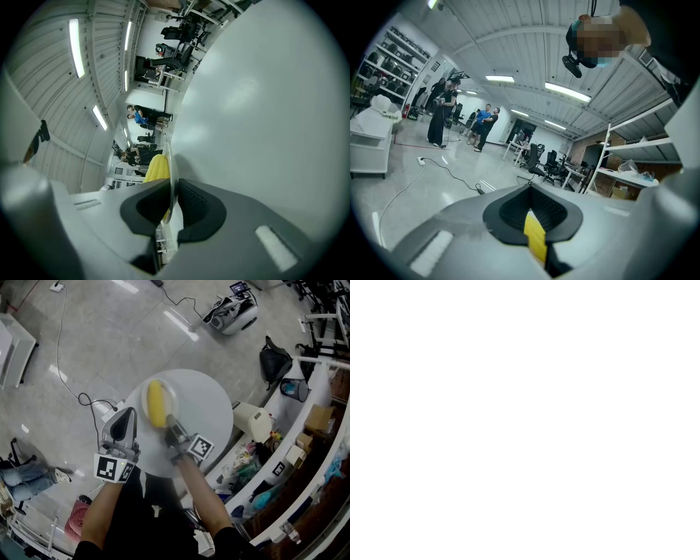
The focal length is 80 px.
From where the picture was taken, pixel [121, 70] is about 2.66 metres away.
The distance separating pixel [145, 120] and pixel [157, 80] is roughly 1.41 metres.
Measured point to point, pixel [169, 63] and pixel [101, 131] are 3.49 metres apart.
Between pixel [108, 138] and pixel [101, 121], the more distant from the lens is pixel [108, 138].
